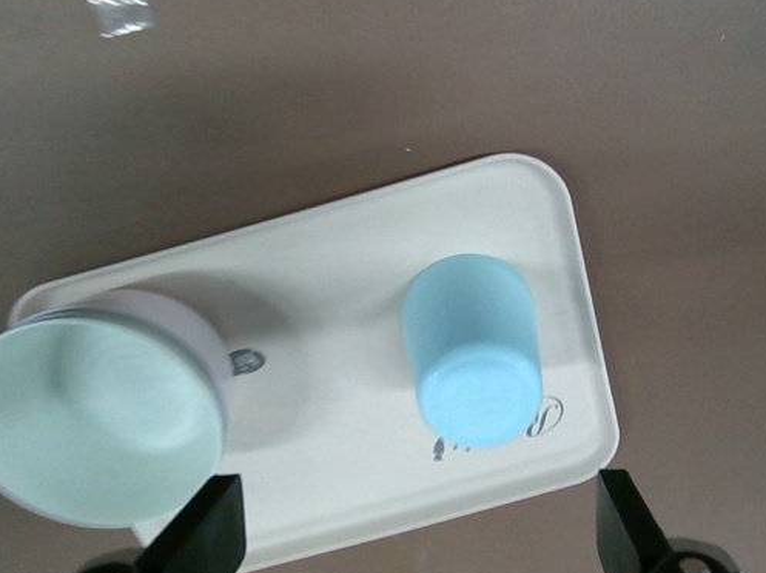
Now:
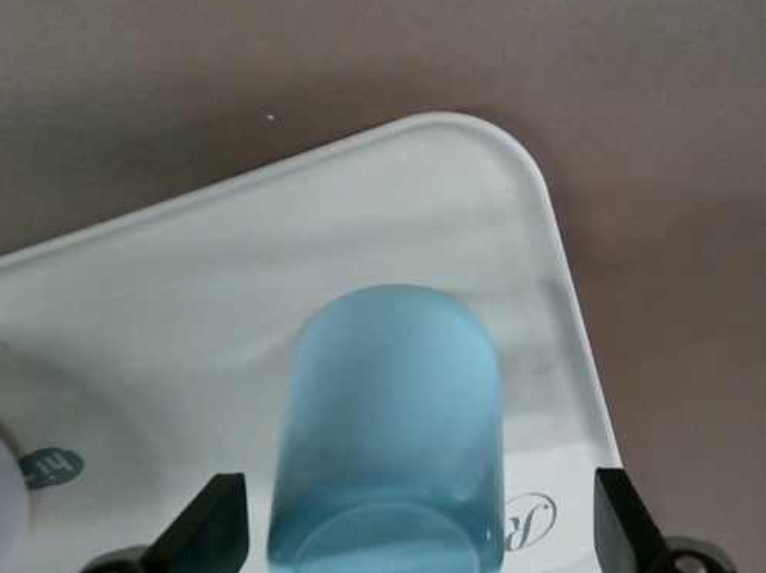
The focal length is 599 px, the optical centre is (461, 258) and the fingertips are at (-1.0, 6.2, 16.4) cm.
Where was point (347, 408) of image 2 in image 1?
[451, 313]
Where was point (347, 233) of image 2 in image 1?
[446, 222]
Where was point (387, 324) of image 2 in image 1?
[471, 273]
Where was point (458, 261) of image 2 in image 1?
[513, 241]
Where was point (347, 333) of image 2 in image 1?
[445, 278]
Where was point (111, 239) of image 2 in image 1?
[306, 220]
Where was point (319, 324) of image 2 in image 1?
[426, 275]
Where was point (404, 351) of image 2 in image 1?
[484, 290]
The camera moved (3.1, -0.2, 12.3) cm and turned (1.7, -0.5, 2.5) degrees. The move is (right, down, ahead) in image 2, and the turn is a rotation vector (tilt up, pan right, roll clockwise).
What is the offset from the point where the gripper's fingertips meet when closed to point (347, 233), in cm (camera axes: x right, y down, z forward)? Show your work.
In image 1: (446, 222)
Lens distortion: small
With the camera's turn undone = (446, 222) rotated by (-1.7, 0.5, -2.5) degrees = (450, 240)
Shift in x = 450 - 347 = 103 px
Pixels from centre = 450 - 461 = -11 px
Depth = (focal length × move right - pixels from centre × move ahead) / shift = (599 × 3.1 - (-11) × 12.3) / 103 = (1856.9 - (-135.3)) / 103 = 1992.2 / 103 = 19.3 cm
Right of the camera = (x - centre x) × depth / focal length = (347 - 461) × 19.3 / 599 = -3.7 cm
Down from the camera = (y - centre y) × depth / focal length = (233 - 258) × 19.3 / 599 = -0.8 cm
Offset = (right, down, depth) - fingertips = (-3.7, -0.8, 19.3) - (-1.0, 6.2, 16.4) = (-2.7, -7.0, 2.9) cm
Between the fingers? no
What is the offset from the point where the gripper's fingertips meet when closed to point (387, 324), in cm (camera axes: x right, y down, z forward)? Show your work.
In image 1: (471, 273)
Lens distortion: small
With the camera's turn undone = (471, 273) rotated by (-1.7, 0.5, -2.5) degrees = (477, 290)
Shift in x = 477 - 387 = 90 px
Pixels from centre = 477 - 461 = 16 px
Depth = (focal length × move right - pixels from centre × move ahead) / shift = (599 × 3.1 - 16 × 12.3) / 90 = (1856.9 - 196.8) / 90 = 1660.1 / 90 = 18.4 cm
Right of the camera = (x - centre x) × depth / focal length = (387 - 461) × 18.4 / 599 = -2.3 cm
Down from the camera = (y - centre y) × depth / focal length = (324 - 258) × 18.4 / 599 = 2.0 cm
Offset = (right, down, depth) - fingertips = (-2.3, 2.0, 18.4) - (-1.0, 6.2, 16.4) = (-1.3, -4.2, 2.0) cm
Between the fingers? no
